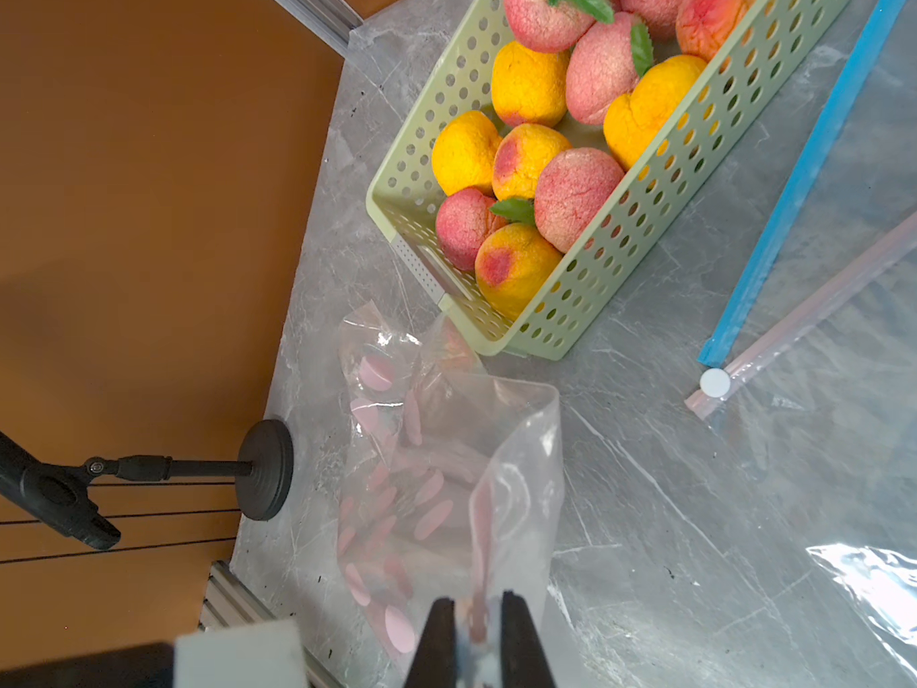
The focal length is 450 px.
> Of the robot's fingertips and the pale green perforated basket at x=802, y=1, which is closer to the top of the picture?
The pale green perforated basket at x=802, y=1
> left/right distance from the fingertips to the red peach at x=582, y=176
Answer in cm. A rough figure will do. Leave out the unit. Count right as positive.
6
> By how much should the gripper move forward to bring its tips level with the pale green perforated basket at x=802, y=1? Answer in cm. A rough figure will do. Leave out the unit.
23
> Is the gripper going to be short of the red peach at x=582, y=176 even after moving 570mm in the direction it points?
Nope
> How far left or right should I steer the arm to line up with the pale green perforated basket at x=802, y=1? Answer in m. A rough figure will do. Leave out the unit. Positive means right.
0.16
